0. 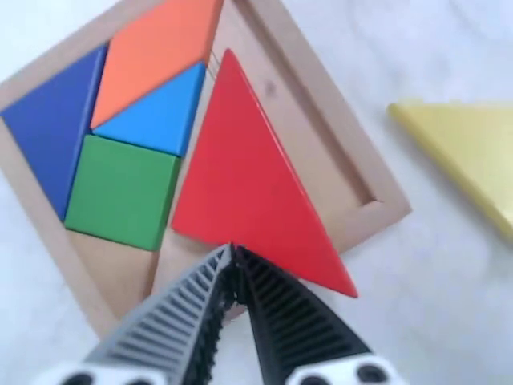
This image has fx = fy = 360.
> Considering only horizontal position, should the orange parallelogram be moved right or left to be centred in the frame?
right
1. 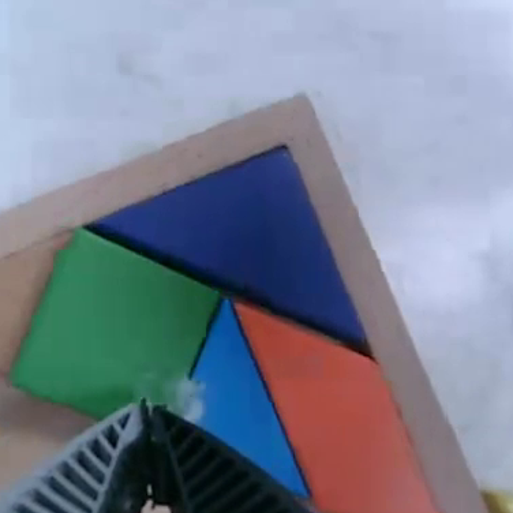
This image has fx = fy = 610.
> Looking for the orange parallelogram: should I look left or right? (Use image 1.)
right
